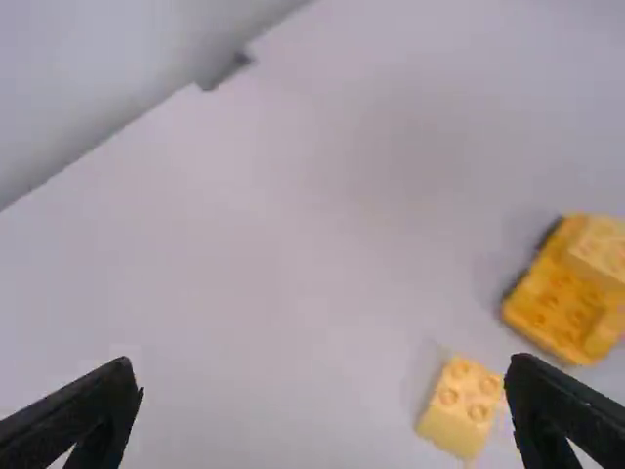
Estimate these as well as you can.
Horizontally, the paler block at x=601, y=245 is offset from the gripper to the right.
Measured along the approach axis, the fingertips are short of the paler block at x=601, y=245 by 126 millimetres.
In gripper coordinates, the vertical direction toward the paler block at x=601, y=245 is down.
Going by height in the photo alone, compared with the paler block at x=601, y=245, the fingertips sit lower.
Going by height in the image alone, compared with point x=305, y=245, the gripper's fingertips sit lower.
